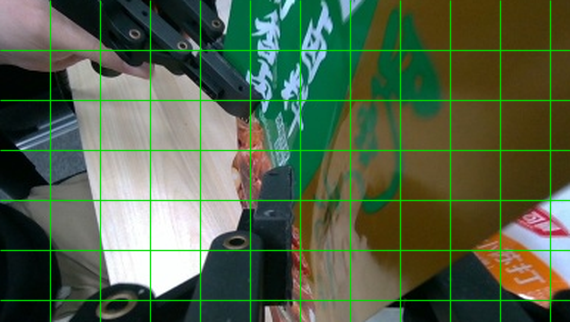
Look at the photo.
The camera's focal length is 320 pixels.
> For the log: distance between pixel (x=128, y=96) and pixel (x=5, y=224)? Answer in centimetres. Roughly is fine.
18
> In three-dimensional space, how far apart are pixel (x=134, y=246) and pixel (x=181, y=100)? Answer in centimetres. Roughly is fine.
15
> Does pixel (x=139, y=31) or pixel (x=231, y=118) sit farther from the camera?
pixel (x=231, y=118)
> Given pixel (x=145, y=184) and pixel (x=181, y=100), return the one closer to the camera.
pixel (x=145, y=184)
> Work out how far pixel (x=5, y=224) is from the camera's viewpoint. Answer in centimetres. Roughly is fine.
33
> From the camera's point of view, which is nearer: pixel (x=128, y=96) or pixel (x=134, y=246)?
pixel (x=134, y=246)
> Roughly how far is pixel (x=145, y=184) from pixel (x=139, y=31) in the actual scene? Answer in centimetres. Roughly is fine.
15
